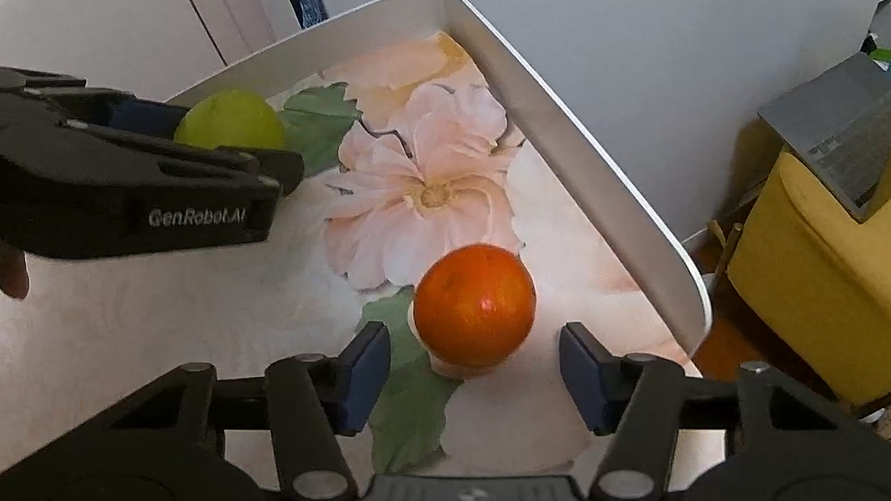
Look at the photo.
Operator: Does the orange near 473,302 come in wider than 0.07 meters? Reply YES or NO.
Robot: NO
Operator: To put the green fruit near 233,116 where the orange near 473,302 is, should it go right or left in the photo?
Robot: right
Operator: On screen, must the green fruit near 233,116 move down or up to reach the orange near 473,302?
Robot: down
